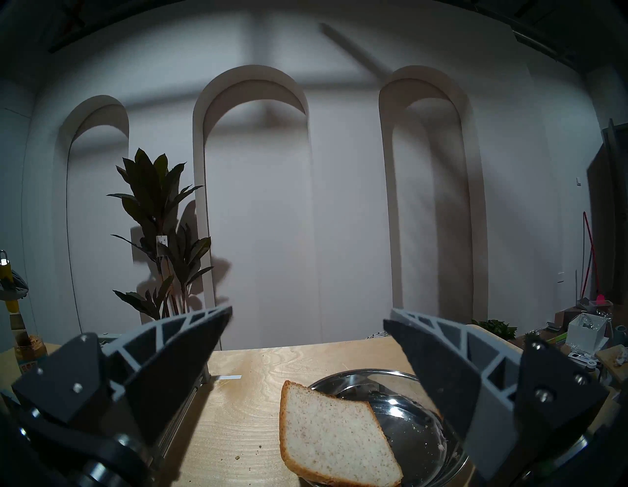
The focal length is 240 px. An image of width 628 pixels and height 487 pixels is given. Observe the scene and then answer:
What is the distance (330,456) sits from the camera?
185 mm

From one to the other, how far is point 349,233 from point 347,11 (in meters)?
1.74

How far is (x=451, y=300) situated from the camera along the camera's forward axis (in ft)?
6.12

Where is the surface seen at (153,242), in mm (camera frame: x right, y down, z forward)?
(-936, -8, 1340)

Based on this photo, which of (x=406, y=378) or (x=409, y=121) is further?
(x=409, y=121)

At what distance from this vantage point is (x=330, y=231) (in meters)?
1.60

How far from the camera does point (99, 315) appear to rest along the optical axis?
5.540 feet

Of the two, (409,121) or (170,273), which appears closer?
(170,273)

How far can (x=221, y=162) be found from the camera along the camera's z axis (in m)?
1.72

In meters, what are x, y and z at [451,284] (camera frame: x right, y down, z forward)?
(1.144, 0.330, 1.861)

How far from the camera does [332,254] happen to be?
1.61m

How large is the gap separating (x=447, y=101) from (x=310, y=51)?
1.20 meters

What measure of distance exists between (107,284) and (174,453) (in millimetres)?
2064

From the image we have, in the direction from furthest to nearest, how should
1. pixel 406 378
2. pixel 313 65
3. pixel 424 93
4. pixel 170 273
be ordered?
pixel 424 93 > pixel 313 65 > pixel 170 273 > pixel 406 378

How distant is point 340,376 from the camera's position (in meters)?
0.31

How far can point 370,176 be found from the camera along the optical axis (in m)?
1.60

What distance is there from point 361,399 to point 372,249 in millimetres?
1391

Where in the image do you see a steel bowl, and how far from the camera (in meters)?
(407, 432), 0.245 meters
